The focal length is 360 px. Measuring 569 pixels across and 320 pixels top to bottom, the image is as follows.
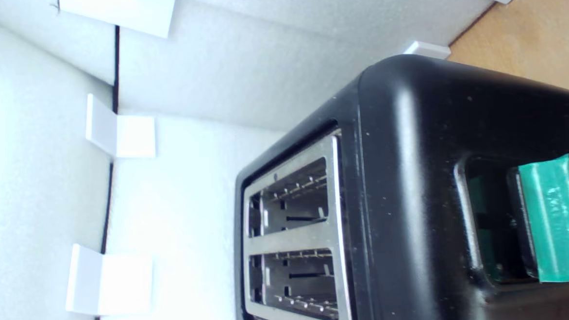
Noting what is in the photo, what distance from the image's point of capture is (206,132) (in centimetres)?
55.4

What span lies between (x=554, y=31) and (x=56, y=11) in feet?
1.712

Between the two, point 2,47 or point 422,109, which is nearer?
point 422,109

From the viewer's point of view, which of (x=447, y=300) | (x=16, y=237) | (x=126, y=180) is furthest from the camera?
(x=126, y=180)

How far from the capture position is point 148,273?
0.431 m

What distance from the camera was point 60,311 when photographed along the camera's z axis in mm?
357

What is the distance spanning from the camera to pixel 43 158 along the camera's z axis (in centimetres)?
38.8

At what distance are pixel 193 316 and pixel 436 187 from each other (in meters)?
0.353

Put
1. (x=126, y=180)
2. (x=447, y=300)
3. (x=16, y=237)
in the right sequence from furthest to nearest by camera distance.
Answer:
(x=126, y=180), (x=16, y=237), (x=447, y=300)

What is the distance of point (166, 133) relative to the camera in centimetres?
52.8

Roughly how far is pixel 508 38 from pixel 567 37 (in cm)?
7.1

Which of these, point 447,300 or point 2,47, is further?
point 2,47

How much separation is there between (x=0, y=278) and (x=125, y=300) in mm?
130

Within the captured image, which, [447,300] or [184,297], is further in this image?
[184,297]

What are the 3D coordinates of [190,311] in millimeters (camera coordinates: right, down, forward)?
(-114, 181, 431)

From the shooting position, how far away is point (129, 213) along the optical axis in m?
0.457

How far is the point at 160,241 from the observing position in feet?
1.496

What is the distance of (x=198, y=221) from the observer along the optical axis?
487 mm

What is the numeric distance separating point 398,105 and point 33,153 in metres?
0.372

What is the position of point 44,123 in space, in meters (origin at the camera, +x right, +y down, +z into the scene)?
(-0.264, -0.040, 0.400)

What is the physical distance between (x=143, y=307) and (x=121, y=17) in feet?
1.049

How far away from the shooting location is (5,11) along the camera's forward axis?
1.210 ft

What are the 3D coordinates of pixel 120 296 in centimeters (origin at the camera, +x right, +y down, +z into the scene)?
(-18.6, 15.6, 40.9)
